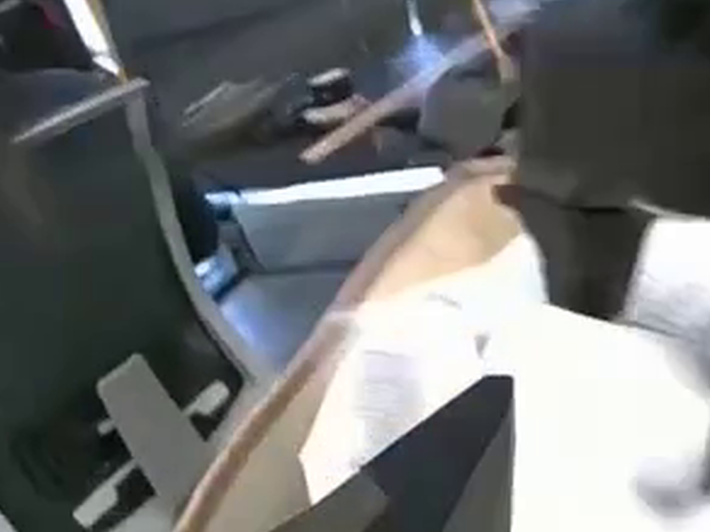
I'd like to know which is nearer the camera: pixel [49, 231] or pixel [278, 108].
Looks like pixel [49, 231].
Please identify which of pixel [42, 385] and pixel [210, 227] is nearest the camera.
pixel [42, 385]
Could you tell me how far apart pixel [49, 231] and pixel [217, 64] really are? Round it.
roughly 2.3 meters
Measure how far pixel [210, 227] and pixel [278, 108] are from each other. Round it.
My estimate is 0.9 meters.
